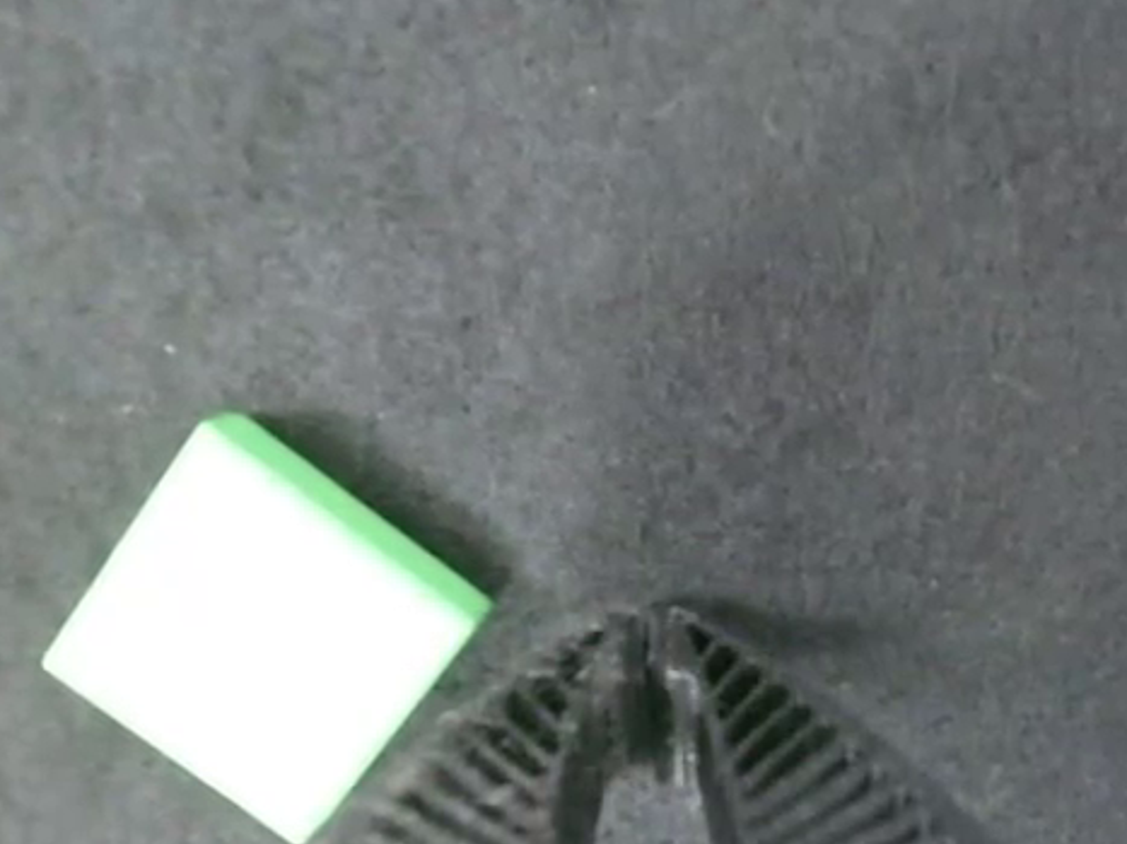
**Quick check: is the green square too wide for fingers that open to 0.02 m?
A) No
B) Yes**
B

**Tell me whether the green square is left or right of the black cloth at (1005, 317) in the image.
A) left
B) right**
A

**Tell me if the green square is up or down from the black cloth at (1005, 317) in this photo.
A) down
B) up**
A

